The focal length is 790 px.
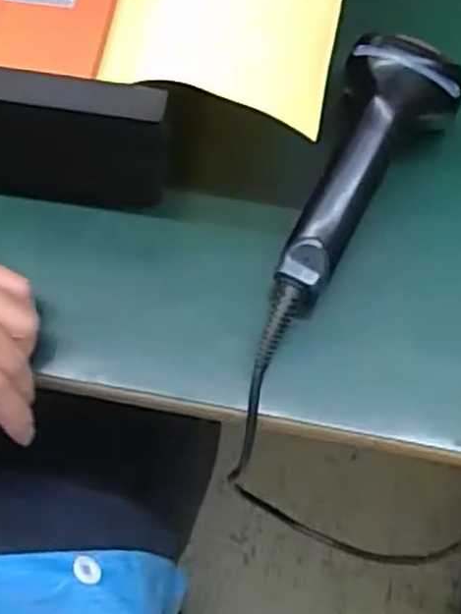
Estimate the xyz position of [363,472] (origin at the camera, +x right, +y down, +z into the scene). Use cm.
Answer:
(17.8, 21.8, 111.9)

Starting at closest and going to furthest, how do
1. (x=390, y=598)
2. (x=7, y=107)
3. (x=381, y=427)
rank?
(x=7, y=107)
(x=381, y=427)
(x=390, y=598)

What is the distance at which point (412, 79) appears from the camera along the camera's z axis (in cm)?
42.0

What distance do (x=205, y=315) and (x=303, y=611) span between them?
74.1cm

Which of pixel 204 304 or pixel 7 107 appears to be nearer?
pixel 7 107

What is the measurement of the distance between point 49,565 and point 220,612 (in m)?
0.595

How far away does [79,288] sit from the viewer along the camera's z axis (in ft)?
1.525

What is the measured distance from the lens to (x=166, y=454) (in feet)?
2.624

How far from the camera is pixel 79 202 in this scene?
46.8 centimetres

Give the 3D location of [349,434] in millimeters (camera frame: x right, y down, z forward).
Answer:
(62, 66, 433)

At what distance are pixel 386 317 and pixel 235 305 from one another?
8.6cm

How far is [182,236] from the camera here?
464 mm

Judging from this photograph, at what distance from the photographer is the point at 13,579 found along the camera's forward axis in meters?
0.533

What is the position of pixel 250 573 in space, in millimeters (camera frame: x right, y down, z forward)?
(23, 339, 1085)

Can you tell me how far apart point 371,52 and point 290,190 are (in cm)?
9.3

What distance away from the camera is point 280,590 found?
1085 millimetres

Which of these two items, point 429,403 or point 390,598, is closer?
point 429,403

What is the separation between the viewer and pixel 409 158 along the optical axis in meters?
0.473

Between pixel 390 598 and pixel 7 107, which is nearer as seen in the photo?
pixel 7 107

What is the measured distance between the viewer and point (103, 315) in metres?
0.463

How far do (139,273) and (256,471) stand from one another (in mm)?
735

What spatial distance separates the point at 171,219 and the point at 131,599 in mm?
277

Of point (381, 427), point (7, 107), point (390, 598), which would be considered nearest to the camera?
point (7, 107)
